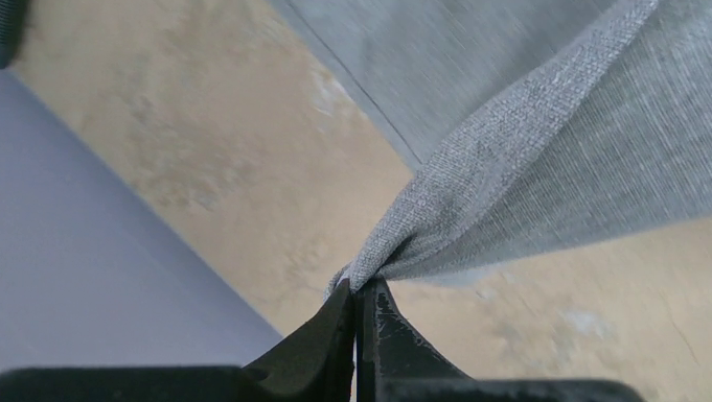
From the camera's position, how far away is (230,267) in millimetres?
394

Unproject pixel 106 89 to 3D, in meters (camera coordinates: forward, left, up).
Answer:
(0.355, 0.189, 0.085)

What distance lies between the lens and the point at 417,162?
271 mm

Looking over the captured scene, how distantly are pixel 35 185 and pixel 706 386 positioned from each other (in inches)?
20.76

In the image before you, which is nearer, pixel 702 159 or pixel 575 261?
pixel 702 159

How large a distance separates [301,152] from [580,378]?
0.242 meters

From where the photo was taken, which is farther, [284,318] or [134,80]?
[284,318]

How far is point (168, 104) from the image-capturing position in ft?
1.101

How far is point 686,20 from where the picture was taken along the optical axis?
17.2 centimetres

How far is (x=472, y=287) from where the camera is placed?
297 millimetres

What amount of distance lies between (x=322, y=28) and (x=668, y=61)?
0.173 metres

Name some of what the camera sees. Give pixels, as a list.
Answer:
- cloth [588, 142]

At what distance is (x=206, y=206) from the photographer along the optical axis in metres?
0.369

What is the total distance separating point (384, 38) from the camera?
24.4 centimetres

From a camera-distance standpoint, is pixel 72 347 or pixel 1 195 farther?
pixel 1 195

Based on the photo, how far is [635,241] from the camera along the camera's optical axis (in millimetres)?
235

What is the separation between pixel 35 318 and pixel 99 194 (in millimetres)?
117

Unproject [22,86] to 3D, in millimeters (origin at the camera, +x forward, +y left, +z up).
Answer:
(397, 280, 97)
